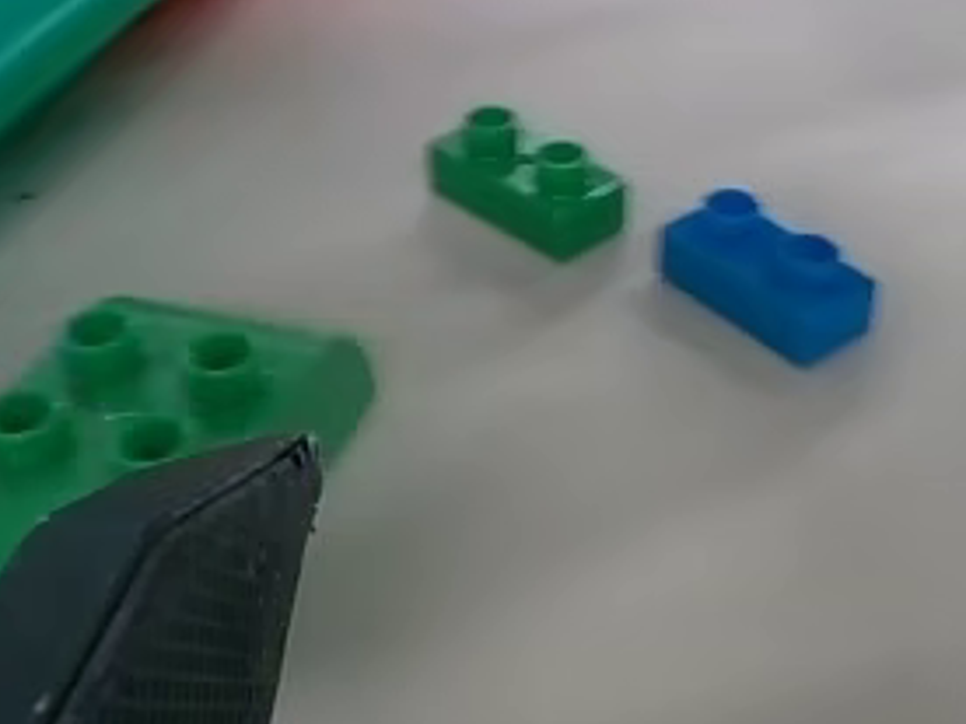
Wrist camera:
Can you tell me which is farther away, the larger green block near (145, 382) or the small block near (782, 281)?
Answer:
The small block
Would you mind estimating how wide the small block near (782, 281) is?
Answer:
1.6 centimeters
